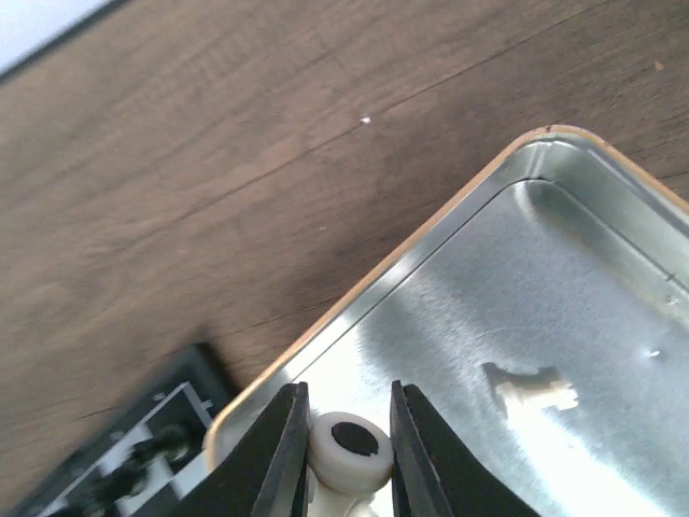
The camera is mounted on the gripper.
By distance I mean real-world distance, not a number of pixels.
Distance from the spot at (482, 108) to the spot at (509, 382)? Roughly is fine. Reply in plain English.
Estimated: 13 cm.
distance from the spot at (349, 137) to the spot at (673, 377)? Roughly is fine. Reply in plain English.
18 cm
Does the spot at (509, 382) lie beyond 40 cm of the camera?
No.
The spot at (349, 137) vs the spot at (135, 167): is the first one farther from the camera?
No.
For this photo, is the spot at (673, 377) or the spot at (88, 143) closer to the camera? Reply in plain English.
The spot at (673, 377) is the nearer one.
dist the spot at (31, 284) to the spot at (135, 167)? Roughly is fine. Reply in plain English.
Roughly 11 cm in a straight line.
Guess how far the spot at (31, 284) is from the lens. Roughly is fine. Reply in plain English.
About 27 cm.
